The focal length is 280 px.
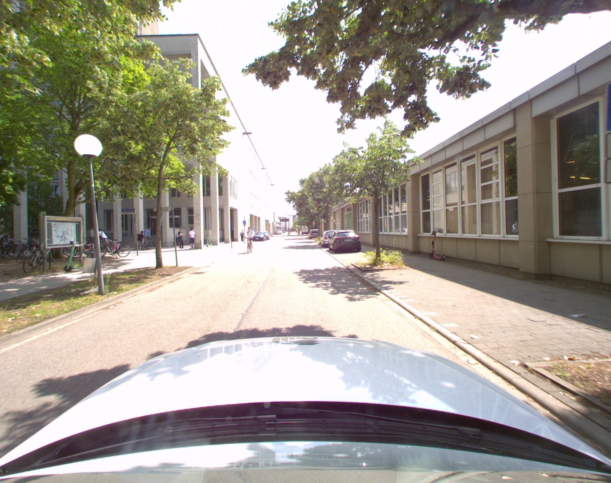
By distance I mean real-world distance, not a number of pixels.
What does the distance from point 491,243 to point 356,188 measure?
4835 mm

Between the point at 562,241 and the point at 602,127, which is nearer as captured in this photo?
the point at 602,127

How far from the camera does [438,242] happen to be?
1320cm

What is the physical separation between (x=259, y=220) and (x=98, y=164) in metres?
56.3

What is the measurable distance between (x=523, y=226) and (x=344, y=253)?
10483mm

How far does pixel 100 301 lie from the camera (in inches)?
239

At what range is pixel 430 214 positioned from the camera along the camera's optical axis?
14.0 metres

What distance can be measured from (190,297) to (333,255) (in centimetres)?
1097

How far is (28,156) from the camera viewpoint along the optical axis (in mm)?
10776

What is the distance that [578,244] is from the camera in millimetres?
6864

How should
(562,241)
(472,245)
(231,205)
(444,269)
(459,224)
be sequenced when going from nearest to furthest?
(562,241), (444,269), (472,245), (459,224), (231,205)

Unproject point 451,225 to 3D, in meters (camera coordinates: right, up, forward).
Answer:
(6.25, 0.72, 12.55)

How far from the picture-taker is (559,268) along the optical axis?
7.38m

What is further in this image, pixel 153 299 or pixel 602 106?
pixel 153 299

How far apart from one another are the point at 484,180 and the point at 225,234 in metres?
38.1

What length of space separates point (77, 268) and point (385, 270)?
1183cm

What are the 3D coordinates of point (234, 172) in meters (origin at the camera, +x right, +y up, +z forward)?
(-10.06, 9.45, 38.57)

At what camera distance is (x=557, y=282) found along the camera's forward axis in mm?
7262

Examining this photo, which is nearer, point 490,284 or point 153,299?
point 153,299

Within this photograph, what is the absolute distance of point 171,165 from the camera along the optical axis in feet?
45.4

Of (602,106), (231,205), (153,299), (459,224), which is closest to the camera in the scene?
(602,106)

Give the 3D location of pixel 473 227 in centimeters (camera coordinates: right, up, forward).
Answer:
(634, 55, 1107)

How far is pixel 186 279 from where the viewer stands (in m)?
9.57
